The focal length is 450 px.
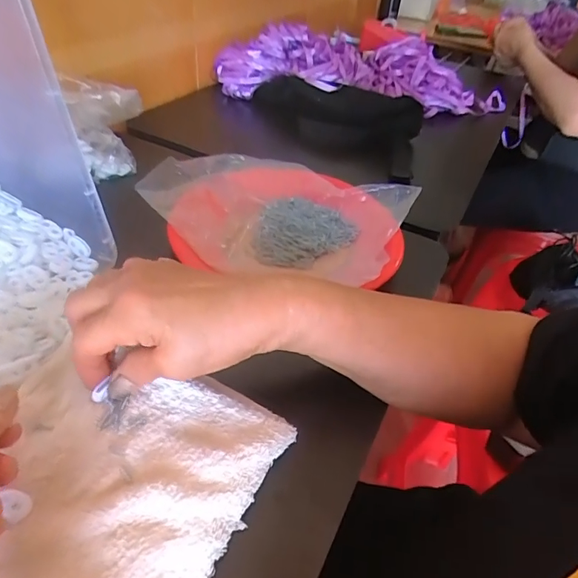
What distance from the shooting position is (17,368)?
300 millimetres

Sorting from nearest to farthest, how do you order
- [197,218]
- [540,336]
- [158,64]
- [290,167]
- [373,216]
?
1. [540,336]
2. [197,218]
3. [373,216]
4. [290,167]
5. [158,64]

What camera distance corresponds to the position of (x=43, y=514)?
24.1 centimetres

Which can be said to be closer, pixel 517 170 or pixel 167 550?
pixel 167 550

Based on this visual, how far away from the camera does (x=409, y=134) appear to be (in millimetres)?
710

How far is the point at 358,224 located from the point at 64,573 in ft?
1.298

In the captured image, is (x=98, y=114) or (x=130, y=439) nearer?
(x=130, y=439)

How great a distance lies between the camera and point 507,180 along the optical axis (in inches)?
45.39

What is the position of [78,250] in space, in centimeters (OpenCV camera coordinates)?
(-18.7, -3.4, 40.0)

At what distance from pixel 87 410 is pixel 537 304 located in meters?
0.801

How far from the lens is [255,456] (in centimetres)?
27.1

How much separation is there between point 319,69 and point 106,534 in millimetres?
707

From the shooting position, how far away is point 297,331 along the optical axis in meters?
0.277

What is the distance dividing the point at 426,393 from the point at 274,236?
0.231 metres

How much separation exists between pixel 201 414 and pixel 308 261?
205 millimetres

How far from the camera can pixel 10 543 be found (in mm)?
229

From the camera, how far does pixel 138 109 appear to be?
0.548 m

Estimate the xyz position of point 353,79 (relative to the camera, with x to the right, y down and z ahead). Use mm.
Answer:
(110, -356, 769)

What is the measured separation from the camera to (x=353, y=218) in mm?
504

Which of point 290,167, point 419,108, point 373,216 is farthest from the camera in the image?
point 419,108

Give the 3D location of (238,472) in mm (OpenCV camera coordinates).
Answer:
(-29, 106, 261)

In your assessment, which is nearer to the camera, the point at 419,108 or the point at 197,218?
the point at 197,218

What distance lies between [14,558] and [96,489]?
46mm
